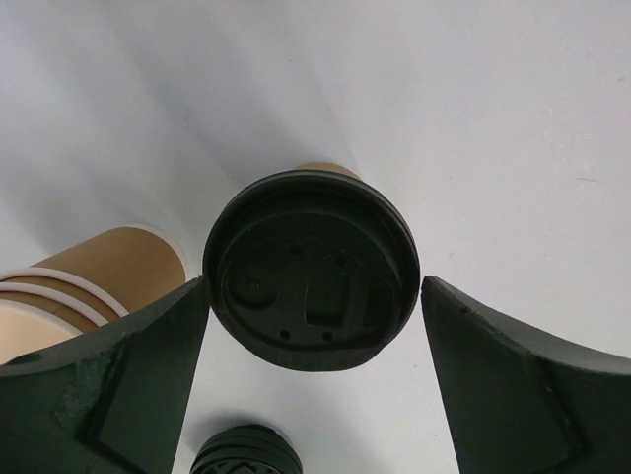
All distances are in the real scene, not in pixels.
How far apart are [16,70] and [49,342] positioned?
0.548 feet

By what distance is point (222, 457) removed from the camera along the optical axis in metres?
0.28

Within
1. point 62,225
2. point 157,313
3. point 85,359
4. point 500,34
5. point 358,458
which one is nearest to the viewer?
point 85,359

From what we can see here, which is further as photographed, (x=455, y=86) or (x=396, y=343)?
(x=396, y=343)

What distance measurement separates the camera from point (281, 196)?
13.9 cm

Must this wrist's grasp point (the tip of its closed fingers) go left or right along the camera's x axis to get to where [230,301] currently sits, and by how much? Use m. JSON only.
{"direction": "left", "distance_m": 0.032}

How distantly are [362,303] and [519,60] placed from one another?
0.16 meters

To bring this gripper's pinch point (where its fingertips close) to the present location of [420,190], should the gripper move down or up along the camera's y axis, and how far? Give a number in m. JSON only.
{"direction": "up", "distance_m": 0.048}

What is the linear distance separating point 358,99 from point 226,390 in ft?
0.76

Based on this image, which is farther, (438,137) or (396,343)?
(396,343)

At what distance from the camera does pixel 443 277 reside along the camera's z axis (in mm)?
251

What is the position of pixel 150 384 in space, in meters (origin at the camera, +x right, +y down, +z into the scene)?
(-0.043, 0.037, 0.098)

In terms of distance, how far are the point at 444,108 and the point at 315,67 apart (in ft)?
0.24

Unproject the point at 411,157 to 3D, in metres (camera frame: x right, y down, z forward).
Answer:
(0.054, -0.048, 0.223)

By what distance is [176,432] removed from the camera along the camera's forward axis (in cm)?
11.7

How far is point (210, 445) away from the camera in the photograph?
29.3cm

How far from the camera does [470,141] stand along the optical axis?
0.22m

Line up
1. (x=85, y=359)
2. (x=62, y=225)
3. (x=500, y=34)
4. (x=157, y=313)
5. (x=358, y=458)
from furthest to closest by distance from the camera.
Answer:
(x=358, y=458), (x=62, y=225), (x=500, y=34), (x=157, y=313), (x=85, y=359)

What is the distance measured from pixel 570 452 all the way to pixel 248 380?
10.12 inches

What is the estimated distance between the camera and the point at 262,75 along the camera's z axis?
210 mm

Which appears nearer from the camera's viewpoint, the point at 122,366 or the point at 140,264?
the point at 122,366

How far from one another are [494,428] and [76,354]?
0.09 metres

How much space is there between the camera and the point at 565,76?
0.664ft

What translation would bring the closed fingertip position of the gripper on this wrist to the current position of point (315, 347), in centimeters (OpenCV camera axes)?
(0.1, 2.4, 0.2)

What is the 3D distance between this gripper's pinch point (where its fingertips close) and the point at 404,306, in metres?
0.04

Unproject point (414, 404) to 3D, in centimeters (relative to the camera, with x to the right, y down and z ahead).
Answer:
(7.4, 12.6, 29.5)

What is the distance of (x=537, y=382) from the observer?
71 mm
